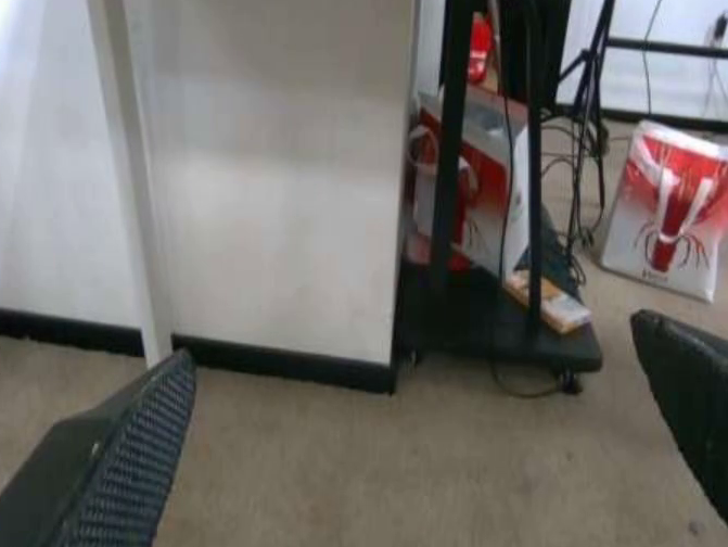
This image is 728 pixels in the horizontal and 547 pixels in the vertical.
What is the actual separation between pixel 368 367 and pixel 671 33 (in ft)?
8.26

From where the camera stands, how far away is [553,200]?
75.48 inches

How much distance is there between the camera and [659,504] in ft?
2.89

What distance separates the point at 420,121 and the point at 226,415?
1.940 feet

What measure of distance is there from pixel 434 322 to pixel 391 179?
0.966 ft

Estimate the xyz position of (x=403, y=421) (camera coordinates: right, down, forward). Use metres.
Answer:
(0.075, 0.210, 0.991)

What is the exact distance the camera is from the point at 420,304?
3.763 ft

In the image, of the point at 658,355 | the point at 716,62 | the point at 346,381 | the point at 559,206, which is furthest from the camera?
the point at 716,62

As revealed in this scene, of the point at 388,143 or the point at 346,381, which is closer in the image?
the point at 388,143

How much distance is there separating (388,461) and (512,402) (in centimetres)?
29.7

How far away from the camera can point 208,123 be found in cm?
90.5

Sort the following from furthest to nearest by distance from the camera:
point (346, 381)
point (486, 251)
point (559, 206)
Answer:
point (559, 206)
point (486, 251)
point (346, 381)

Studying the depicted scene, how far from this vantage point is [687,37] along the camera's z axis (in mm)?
2707

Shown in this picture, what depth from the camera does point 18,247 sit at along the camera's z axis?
1.02 metres

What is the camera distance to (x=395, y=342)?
3.478 feet

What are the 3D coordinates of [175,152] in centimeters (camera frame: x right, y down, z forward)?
(-32.6, -15.6, 92.9)

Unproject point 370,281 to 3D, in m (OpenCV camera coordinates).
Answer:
(0.014, 0.013, 0.982)

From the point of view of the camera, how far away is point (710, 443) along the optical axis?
9.1 cm

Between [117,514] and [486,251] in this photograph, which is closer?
[117,514]

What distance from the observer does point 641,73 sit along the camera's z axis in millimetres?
2773

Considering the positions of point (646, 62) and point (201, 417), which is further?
point (646, 62)

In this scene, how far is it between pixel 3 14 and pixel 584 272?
4.590 ft

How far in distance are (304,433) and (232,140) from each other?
1.330 feet
